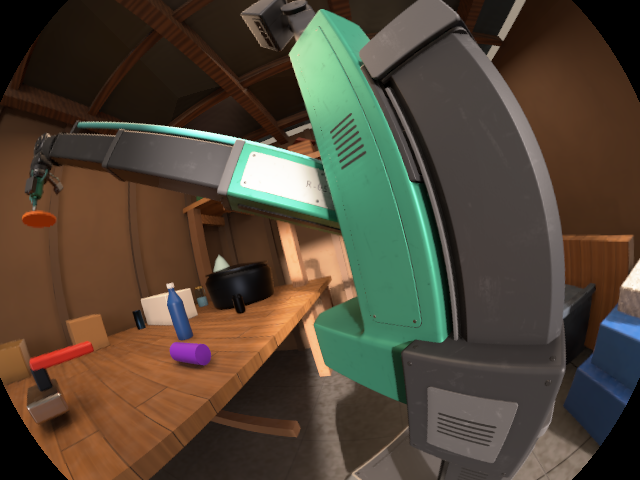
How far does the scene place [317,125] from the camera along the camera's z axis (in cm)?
24.3

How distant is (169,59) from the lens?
762 millimetres

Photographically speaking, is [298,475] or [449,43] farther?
[298,475]

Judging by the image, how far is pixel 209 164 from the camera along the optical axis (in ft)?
0.897

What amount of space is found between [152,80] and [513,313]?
196.2cm

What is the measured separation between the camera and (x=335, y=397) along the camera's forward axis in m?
1.263

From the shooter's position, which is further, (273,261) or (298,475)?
(273,261)

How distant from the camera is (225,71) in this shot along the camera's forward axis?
3.310ft

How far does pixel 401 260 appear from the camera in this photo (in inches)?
7.11

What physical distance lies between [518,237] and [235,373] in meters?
0.579

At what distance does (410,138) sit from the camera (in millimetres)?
154

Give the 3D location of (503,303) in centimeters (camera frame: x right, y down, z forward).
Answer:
(13.6, 4.7, 10.9)

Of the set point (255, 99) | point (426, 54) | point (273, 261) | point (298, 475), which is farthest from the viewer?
point (273, 261)

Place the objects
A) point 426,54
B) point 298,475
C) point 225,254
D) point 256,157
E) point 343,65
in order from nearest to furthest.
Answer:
1. point 426,54
2. point 343,65
3. point 256,157
4. point 298,475
5. point 225,254

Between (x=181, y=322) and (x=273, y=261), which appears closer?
(x=181, y=322)

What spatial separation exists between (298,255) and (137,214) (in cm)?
149.7

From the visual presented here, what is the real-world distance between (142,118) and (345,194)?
2.078 m

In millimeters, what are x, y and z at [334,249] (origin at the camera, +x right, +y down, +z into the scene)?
(151, 99, 2184)

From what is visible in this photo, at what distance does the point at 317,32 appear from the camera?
0.192 metres

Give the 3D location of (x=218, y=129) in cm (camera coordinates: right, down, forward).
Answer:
(-105.9, -115.3, 180.4)

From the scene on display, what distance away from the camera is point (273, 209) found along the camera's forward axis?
311 millimetres

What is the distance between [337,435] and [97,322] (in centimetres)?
150.6

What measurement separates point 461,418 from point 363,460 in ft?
3.628
